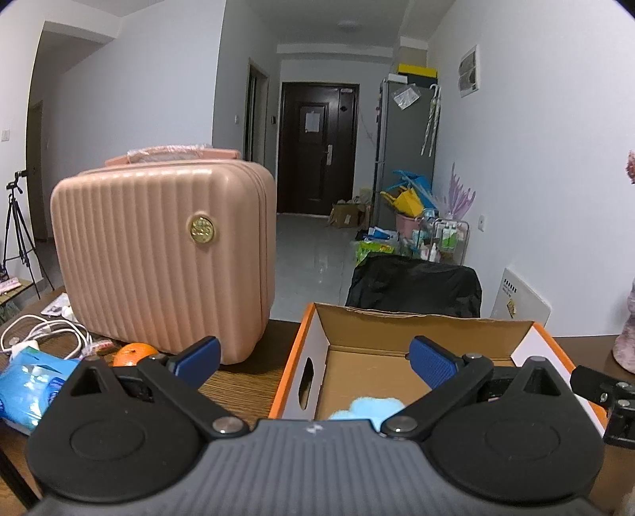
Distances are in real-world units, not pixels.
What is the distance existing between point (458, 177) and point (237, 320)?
2128mm

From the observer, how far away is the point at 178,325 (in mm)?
313

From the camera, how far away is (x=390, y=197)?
2.507 meters

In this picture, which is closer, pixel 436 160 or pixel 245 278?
pixel 245 278

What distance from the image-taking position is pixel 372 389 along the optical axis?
12.86 inches

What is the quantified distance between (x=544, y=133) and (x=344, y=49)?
3.685 metres

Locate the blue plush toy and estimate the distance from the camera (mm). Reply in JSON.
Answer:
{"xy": [369, 409], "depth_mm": 258}

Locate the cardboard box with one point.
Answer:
[420, 329]

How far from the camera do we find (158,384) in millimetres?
73

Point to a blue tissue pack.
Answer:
[27, 386]

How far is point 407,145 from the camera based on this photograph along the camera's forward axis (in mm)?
2563

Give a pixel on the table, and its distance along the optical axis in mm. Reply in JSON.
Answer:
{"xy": [242, 385], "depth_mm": 320}

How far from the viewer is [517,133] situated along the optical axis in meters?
1.098

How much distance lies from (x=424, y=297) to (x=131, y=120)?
293.2cm

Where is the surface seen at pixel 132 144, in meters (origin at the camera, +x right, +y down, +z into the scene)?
(-1.795, -1.183, 2.315)

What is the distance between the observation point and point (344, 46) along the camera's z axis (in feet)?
11.278

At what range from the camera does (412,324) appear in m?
0.368

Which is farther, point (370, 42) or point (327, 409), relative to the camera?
point (370, 42)

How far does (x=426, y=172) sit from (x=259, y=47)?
8.152 ft

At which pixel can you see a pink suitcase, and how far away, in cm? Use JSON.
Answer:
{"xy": [158, 258], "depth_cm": 28.3}

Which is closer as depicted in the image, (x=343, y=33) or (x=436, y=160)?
(x=436, y=160)

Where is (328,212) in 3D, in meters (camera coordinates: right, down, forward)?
(0.197, -0.848, 4.702)

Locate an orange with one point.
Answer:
[133,353]
